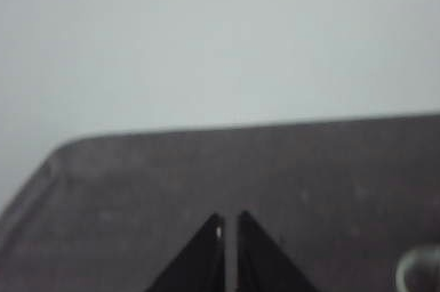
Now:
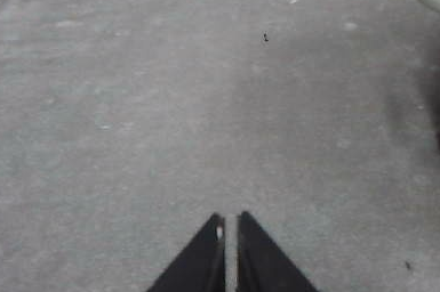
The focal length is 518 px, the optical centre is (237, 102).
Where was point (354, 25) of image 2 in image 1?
[358, 230]
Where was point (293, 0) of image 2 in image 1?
[303, 195]
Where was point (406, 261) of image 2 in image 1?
out of view
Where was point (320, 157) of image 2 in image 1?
out of view
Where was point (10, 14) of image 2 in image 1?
[58, 201]
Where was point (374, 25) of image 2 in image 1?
[375, 233]
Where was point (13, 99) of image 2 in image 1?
out of view
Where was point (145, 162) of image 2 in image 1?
out of view
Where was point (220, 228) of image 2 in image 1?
on the gripper
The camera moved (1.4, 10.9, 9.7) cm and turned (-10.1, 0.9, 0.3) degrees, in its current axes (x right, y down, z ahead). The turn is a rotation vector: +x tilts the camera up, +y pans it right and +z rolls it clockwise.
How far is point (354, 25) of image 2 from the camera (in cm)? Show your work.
Same point in image 1: (358, 230)
Lens distortion: small
Corrected for the turn = (358, 230) rotated by (10.1, -0.9, -0.3) degrees = (347, 135)
Shift in y = 135 - 25 = 110 px
Pixels from centre = 135 - 102 = 33 px
Depth = (focal length * move down - pixels from centre * move ahead) / shift = (518 * 10.9 - 33 * 9.7) / 110 = (5646.2 - 320.1) / 110 = 5326.1 / 110 = 48.4 cm
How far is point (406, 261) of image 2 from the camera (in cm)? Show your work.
Same point in image 1: out of view, so can't triangulate
Depth ~ 25.3 cm
